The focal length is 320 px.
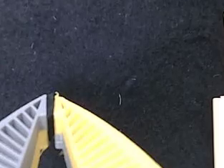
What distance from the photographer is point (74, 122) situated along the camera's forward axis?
0.378 feet

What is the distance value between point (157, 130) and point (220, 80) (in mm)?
37

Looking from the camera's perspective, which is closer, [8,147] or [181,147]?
[8,147]

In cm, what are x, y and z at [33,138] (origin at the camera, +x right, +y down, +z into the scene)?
(-2.6, 1.8, 10.8)

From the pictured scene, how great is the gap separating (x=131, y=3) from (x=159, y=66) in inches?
1.23

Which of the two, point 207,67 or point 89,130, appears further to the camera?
point 207,67

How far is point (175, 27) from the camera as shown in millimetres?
149

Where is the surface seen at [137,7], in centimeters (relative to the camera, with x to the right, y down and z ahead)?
(1.1, -3.5, 14.7)

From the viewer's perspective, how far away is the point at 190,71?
0.492 ft

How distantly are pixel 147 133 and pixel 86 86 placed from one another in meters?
0.034

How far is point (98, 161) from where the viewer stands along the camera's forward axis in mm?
100

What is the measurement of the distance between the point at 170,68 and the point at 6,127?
0.077 metres

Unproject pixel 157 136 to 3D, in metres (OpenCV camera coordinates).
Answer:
(0.020, 0.023, 0.147)

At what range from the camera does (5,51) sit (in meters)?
0.138

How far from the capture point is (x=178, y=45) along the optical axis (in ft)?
0.490

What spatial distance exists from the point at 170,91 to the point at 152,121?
16 millimetres

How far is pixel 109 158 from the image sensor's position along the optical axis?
10.0 centimetres

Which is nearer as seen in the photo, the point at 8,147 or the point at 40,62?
the point at 8,147

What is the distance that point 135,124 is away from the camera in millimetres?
146

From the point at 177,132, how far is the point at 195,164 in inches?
0.62

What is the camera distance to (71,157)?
104 mm
